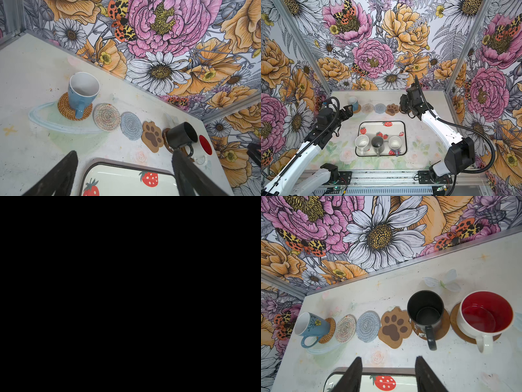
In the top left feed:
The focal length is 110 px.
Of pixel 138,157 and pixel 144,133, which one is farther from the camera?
Pixel 144,133.
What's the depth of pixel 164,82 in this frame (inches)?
25.0 inches.
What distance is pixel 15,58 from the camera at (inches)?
13.2 inches.
